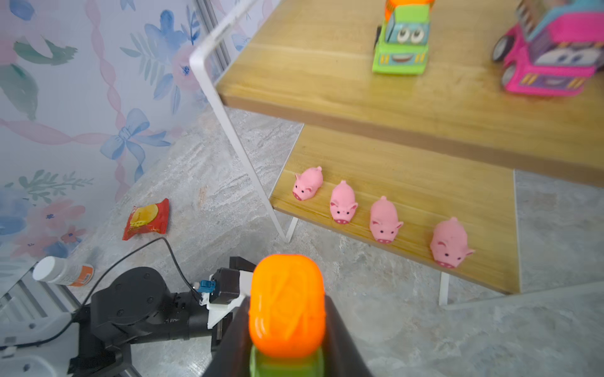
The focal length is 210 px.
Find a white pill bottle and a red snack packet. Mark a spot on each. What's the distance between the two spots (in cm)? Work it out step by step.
White pill bottle: at (61, 271), depth ≈ 40.6 cm
Red snack packet: at (147, 219), depth ≈ 47.8 cm
Difference across the image ≈ 14.6 cm
Depth difference = 47.8 − 40.6 = 7.2 cm
Straight-line distance = √(difference across the image² + depth difference²) = √(14.6² + 7.2²) = 16.3 cm
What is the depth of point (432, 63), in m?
0.14
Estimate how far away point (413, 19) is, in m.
0.12
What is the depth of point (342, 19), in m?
0.18
